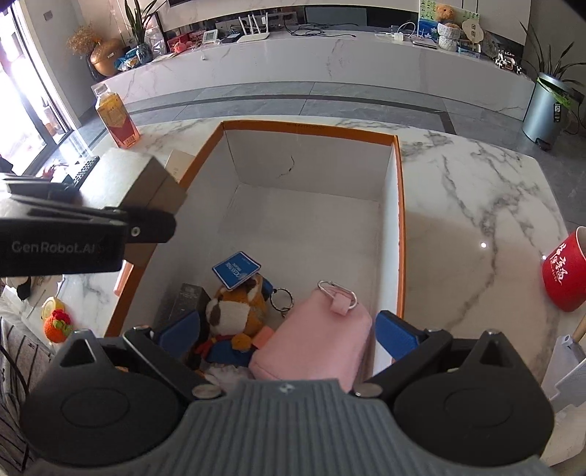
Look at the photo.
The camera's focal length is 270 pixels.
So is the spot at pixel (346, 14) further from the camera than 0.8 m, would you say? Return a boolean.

true

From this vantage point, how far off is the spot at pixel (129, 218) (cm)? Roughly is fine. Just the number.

10

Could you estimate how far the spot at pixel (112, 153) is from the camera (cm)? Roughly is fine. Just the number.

15

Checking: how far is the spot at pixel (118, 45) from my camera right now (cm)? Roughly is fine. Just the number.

150

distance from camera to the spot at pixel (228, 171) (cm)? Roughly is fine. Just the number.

36

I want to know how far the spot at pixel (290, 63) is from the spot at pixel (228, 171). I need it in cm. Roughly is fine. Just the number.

146

